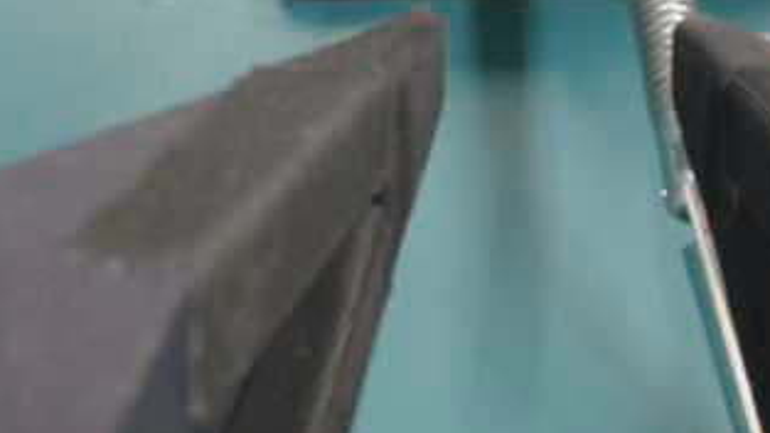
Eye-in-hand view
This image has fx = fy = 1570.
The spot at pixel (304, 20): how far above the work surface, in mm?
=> About 0 millimeters.
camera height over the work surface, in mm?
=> About 302 millimeters.
